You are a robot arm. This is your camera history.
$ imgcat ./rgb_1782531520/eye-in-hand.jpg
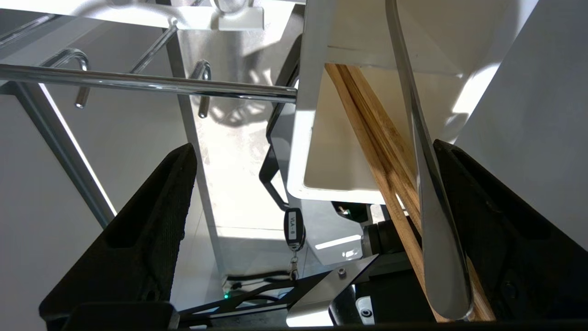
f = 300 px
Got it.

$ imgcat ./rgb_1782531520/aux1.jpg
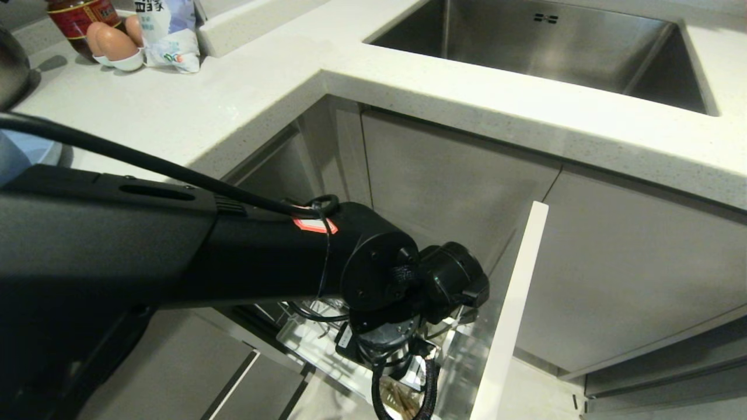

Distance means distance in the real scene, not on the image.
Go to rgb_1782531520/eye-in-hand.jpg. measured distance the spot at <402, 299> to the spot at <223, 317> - 21.5 cm
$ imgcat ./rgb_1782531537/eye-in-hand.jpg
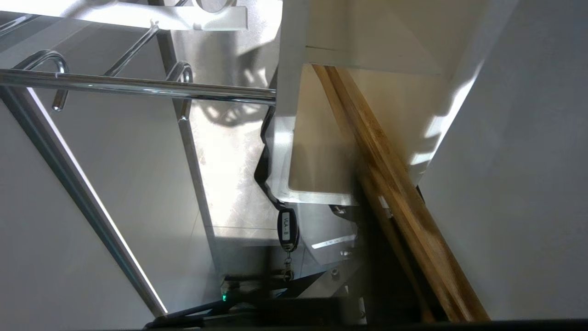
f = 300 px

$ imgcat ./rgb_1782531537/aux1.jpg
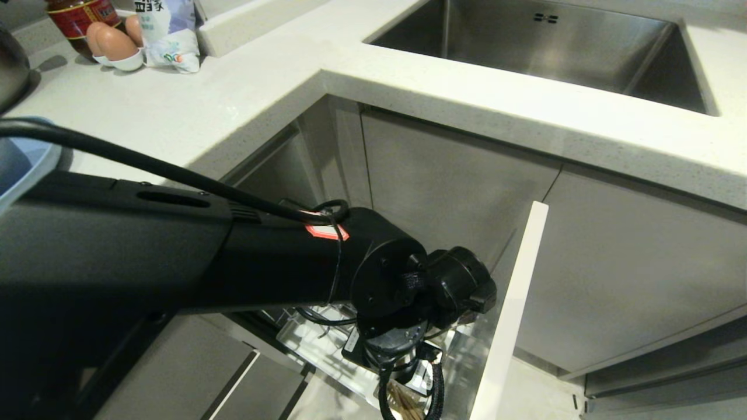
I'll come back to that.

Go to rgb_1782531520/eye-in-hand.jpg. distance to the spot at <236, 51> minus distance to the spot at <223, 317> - 38.1 cm
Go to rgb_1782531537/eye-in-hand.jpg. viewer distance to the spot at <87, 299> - 42.6 cm
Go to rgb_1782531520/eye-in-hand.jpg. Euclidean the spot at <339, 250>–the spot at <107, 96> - 69.4 cm
